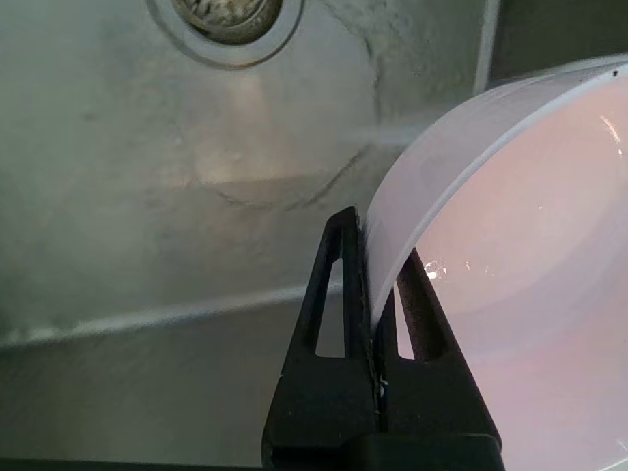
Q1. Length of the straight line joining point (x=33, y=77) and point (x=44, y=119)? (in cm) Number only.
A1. 2.9

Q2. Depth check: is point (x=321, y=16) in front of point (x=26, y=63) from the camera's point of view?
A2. No.

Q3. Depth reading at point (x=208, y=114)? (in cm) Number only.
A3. 36.4

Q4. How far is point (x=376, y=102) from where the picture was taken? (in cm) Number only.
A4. 41.0

